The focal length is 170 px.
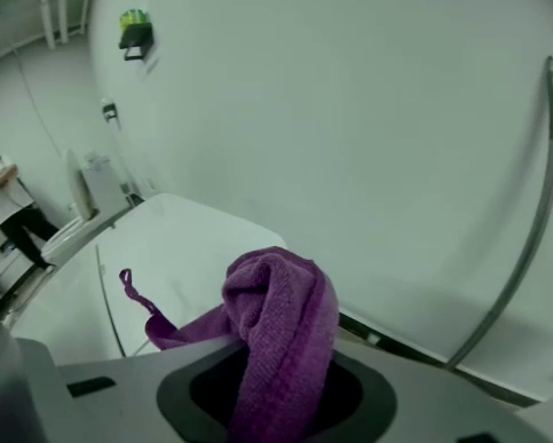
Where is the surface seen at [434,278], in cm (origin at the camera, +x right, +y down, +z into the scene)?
(32.9, 10.6, 27.1)

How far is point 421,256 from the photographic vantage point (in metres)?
0.28

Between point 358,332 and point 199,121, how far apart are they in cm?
82.3

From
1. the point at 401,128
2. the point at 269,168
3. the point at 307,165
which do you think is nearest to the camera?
the point at 401,128

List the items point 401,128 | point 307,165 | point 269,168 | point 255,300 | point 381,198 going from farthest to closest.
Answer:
1. point 269,168
2. point 307,165
3. point 381,198
4. point 401,128
5. point 255,300

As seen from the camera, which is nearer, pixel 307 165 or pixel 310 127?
pixel 310 127

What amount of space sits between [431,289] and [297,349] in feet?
1.34

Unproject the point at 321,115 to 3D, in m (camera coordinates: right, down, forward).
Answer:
(0.078, -0.193, 0.290)

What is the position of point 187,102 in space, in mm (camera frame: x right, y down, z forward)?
(-286, -398, 491)

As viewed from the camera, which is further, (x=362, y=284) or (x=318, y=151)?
(x=362, y=284)

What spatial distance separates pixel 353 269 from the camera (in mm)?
406

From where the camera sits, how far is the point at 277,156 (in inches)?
15.61

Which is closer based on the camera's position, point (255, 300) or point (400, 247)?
point (255, 300)

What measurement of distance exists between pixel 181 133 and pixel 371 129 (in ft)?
2.13

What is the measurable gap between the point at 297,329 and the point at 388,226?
31.9 cm

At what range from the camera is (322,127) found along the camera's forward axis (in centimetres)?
30.2

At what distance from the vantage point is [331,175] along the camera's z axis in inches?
13.28

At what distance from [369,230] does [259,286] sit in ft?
1.04

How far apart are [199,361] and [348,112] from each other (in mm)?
352

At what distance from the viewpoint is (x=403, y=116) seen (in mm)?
210

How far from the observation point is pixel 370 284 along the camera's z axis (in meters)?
0.39

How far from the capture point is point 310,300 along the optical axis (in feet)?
0.26

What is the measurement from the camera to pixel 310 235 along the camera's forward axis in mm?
448
